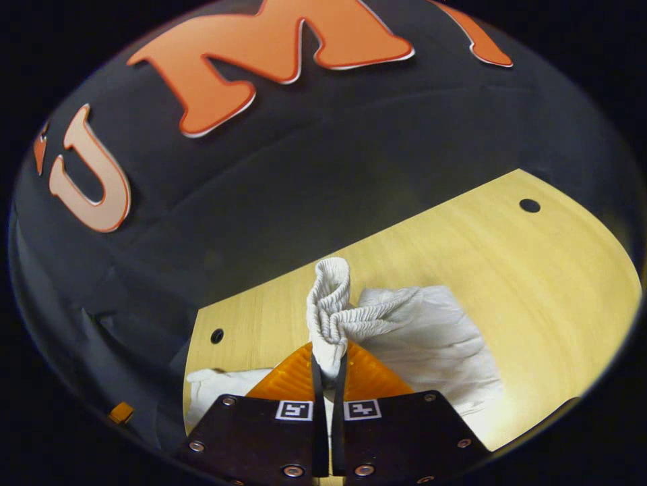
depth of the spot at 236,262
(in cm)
approximately 52.3 centimeters
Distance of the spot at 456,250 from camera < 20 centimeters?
no
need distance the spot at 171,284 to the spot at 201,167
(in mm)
approximately 407 millimeters
